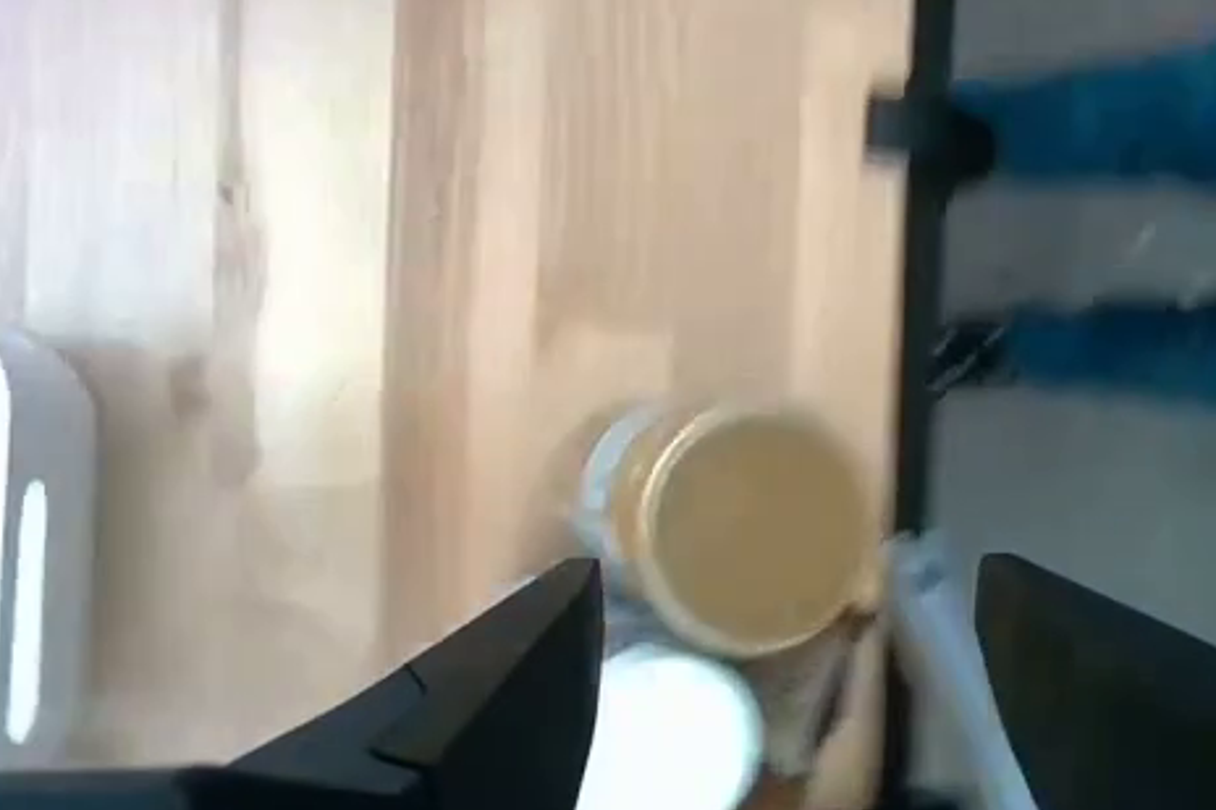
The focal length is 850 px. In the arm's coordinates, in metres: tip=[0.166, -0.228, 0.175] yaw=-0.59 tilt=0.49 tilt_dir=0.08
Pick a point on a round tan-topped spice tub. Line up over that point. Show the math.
Round tan-topped spice tub: pixel (727, 520)
Going straight down, the gripper lands at: (519, 483)
Gap right in the picture ≈ 0.025 m
Gap up in the picture ≈ 0.000 m
Picture right, in the arm's axes = (cos(yaw), sin(yaw)) = (cos(-0.59), sin(-0.59)) = (0.831, -0.556)
Picture up, in the arm's axes = (-sin(yaw), cos(yaw)) = (0.556, 0.831)
Move = gap right × picture right + gap up × picture up = 0.025 × (0.831, -0.556) + 0.000 × (0.556, 0.831) = (0.021, -0.014) m
Goal = tip + move = (0.166, -0.228) + (0.021, -0.014) = (0.187, -0.242) m
Length of the move = √(0.021² + (-0.014)²) = 0.025 m
Already lined up (within 0.02 m)? 0.025 ≥ 0.02, so no
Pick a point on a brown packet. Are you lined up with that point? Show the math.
Brown packet: pixel (795, 680)
Going straight down, the gripper lands at: (519, 483)
Gap right in the picture ≈ 0.044 m
Gap up in the picture ≈ -0.038 m
Picture right, in the arm's axes = (cos(yaw), sin(yaw)) = (cos(-0.59), sin(-0.59)) = (0.831, -0.556)
Picture up, in the arm's axes = (-sin(yaw), cos(yaw)) = (0.556, 0.831)
Move = gap right × picture right + gap up × picture up = 0.044 × (0.831, -0.556) + (-0.038) × (0.556, 0.831) = (0.015, -0.056) m
Goal = tip + move = (0.166, -0.228) + (0.015, -0.056) = (0.181, -0.284) m
Length of the move = √(0.015² + (-0.056)²) = 0.058 m
Lined up (within 0.02 m)? 0.058 ≥ 0.02, so no
